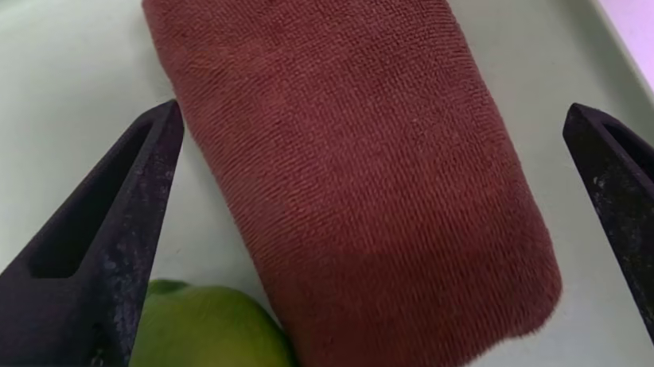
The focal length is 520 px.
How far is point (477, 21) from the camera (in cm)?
18.4
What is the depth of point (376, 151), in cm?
12.2
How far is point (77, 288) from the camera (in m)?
0.071
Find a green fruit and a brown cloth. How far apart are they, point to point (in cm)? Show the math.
Green fruit: pixel (213, 362), depth ≈ 11.5 cm
Brown cloth: pixel (344, 120), depth ≈ 12.4 cm
Offset in the image plane ≈ 6.3 cm
Depth offset = 12.4 − 11.5 = 0.9 cm
Straight-line distance = √(offset in the image plane² + depth offset²) = √(6.3² + 0.9²) = 6.4 cm
